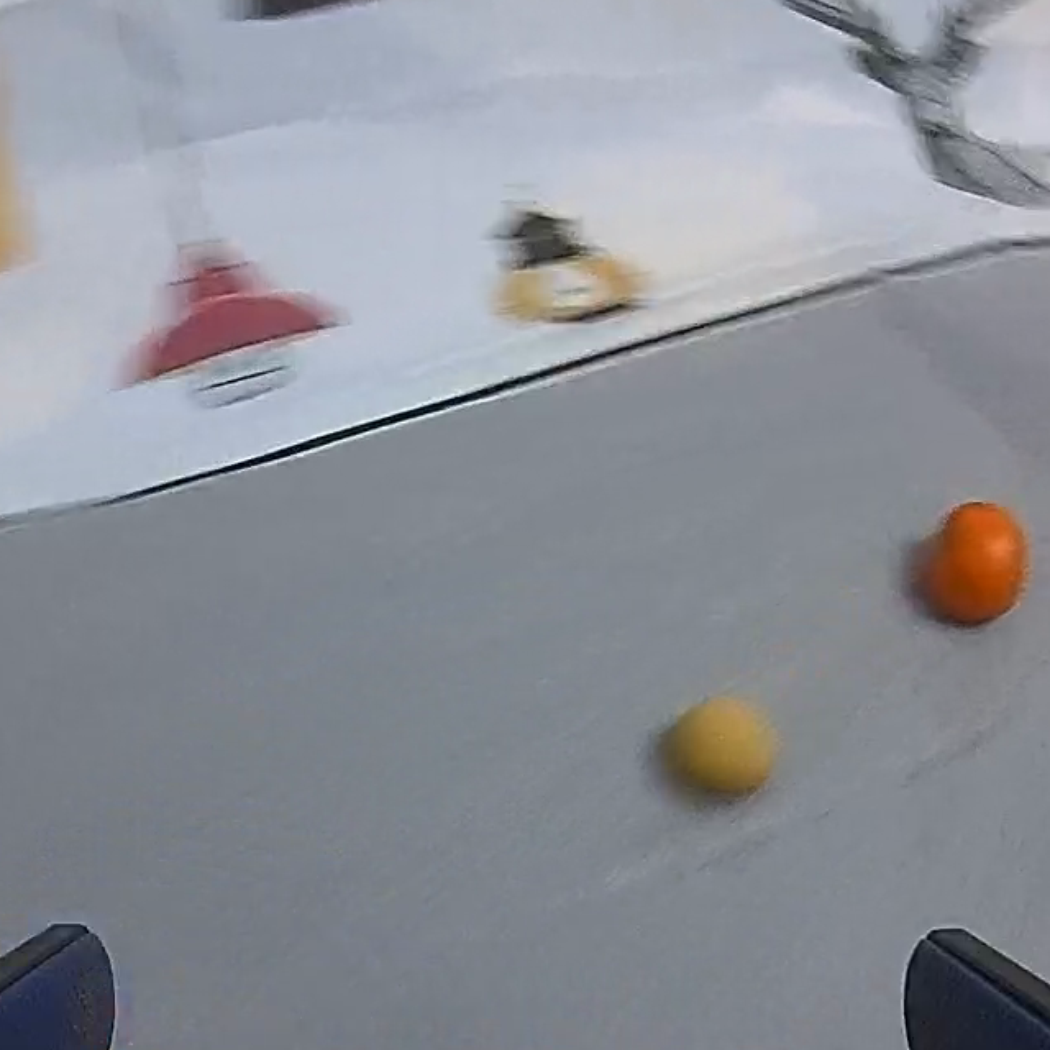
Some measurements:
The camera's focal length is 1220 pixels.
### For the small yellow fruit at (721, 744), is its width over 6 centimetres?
No.

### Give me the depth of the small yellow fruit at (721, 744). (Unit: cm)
32.6 centimetres.

